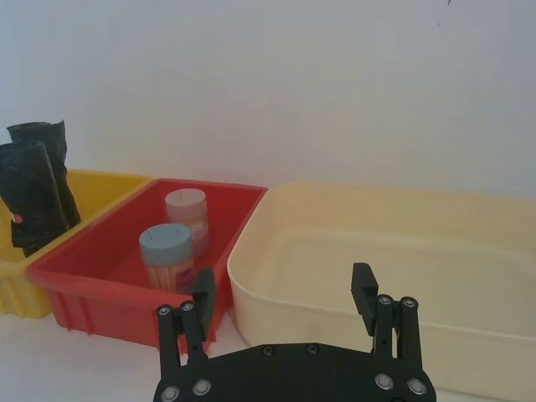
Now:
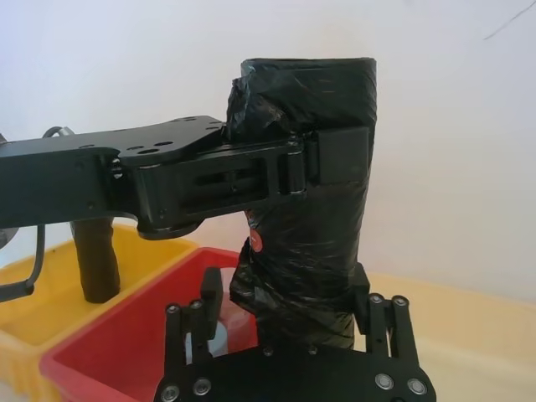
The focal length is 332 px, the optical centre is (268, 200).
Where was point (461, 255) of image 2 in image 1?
[382, 161]
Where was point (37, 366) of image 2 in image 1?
[22, 276]
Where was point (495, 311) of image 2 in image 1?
[407, 199]
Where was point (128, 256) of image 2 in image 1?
[84, 198]
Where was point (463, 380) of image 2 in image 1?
[385, 254]
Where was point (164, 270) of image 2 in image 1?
[124, 198]
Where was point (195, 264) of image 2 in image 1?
[152, 193]
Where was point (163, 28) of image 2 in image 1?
out of view
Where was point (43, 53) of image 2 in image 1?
out of view
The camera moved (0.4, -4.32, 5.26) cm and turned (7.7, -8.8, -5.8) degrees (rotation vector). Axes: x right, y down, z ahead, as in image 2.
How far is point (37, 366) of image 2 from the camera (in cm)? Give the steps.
Match in image 1: (22, 276)
Lens distortion: small
With the camera's turn undone = (22, 276) rotated by (-7.7, 8.8, 5.8) degrees = (79, 293)
Parallax in y = 293 − 366 = -73 px
Pixels from centre = 293 − 200 = 93 px
Depth = (focal length × move down − pixels from centre × move ahead) / parallax = (332 × (-4.32) − 93 × 5.26) / (-73) = (-1434.24 − 489.18) / (-73) = -1923.42 / (-73) = 26.3 cm
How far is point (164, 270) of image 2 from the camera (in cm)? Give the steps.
Match in image 1: (124, 198)
Lens distortion: small
With the camera's turn undone = (124, 198) rotated by (-7.7, 8.8, 5.8) degrees = (179, 230)
Parallax in y = 230 − 270 = -40 px
Pixels from centre = 230 − 200 = 30 px
Depth = (focal length × move down − pixels from centre × move ahead) / parallax = (332 × (-4.32) − 30 × 5.26) / (-40) = (-1434.24 − 157.8) / (-40) = -1592.04 / (-40) = 39.8 cm
